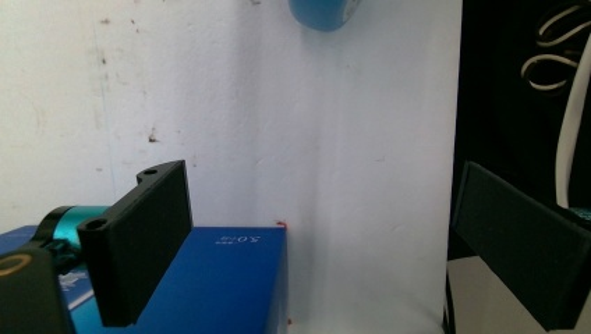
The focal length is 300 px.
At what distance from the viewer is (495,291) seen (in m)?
0.39

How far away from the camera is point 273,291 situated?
17.6 cm

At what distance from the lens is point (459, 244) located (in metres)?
0.36

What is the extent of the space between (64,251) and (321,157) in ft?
0.66

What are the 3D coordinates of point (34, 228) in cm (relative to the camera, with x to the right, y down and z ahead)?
(-23.2, 5.5, 26.6)

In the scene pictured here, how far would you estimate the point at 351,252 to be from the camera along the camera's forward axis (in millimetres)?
268

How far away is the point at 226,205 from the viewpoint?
10.47 inches

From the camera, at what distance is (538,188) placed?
1.088 feet

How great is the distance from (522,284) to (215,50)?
0.24 metres

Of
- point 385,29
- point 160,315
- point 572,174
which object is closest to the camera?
point 160,315

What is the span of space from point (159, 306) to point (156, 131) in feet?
0.50

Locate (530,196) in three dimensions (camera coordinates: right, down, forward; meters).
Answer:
(0.058, 0.007, 0.074)

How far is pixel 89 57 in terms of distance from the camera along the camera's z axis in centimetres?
25.2

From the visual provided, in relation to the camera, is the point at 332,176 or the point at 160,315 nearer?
the point at 160,315

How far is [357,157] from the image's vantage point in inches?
10.05

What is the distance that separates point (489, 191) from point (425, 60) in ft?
0.61

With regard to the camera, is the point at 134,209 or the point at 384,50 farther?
the point at 384,50
